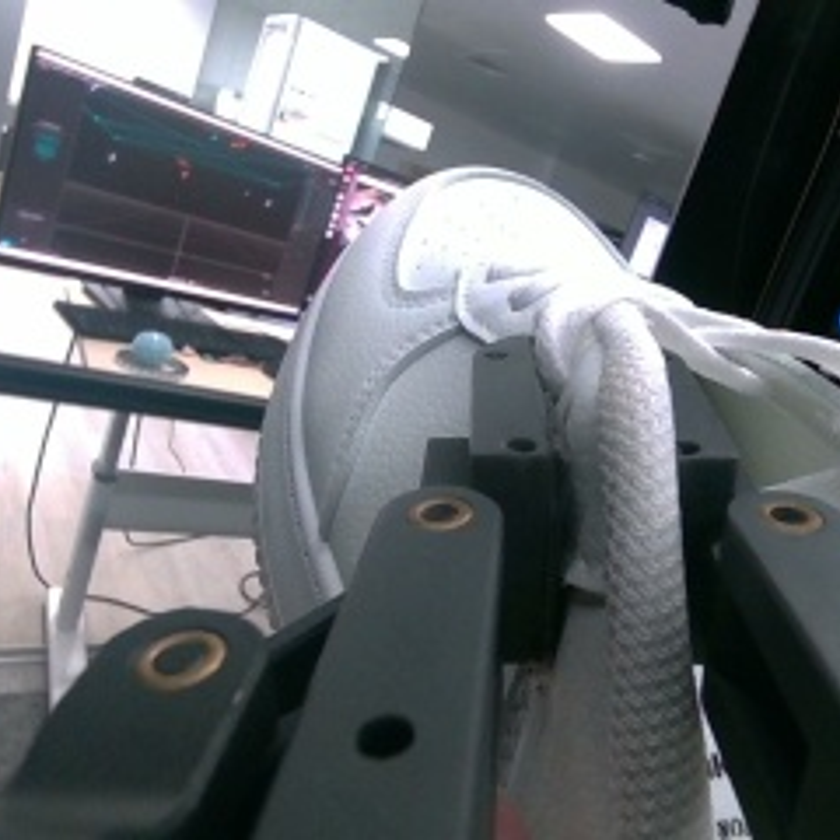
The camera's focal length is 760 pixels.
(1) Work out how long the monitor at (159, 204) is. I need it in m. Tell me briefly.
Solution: The object referred to as the monitor at (159, 204) is roughly 0.58 m long.
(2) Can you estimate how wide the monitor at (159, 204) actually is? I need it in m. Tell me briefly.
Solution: The monitor at (159, 204) is roughly 0.36 m across.
